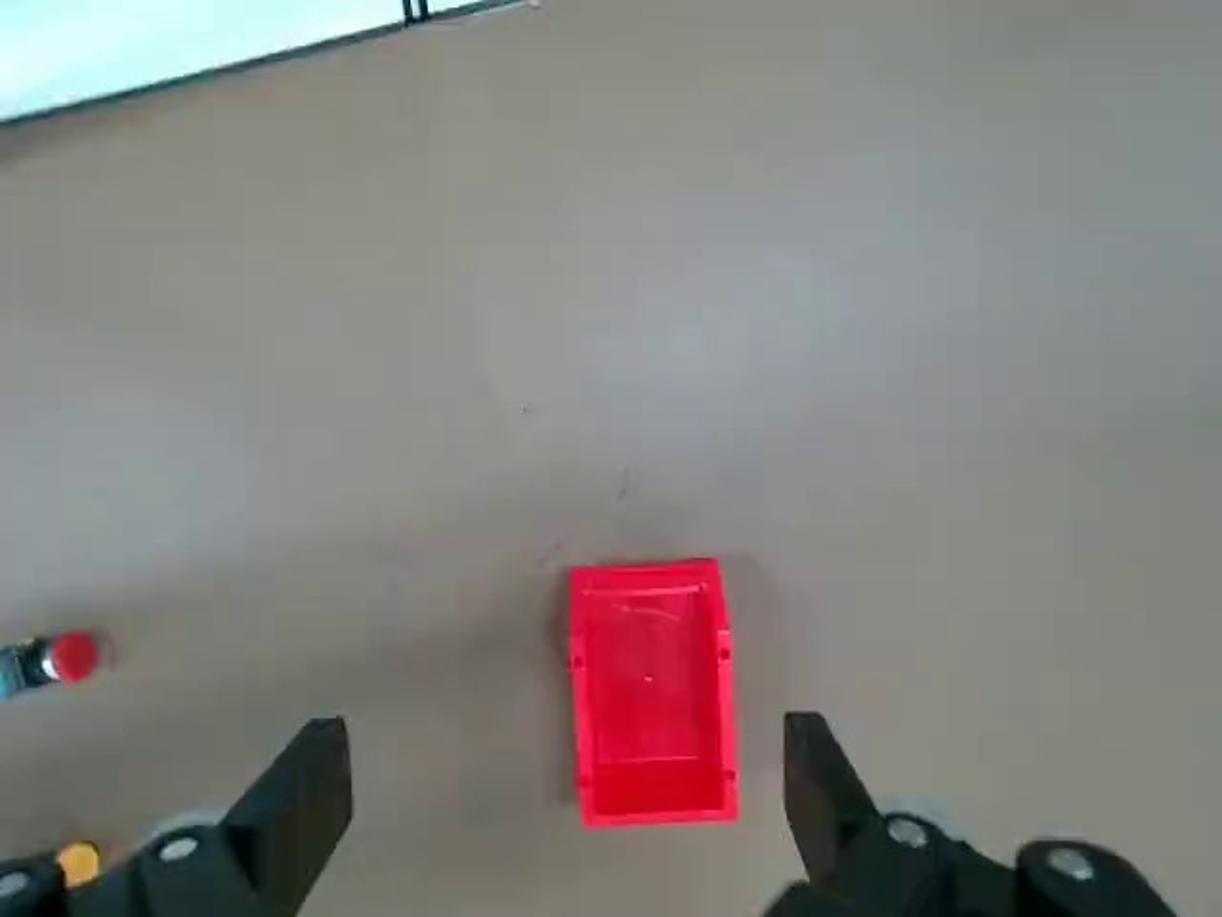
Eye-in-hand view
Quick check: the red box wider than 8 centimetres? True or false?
True

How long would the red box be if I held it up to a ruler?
18.2 centimetres

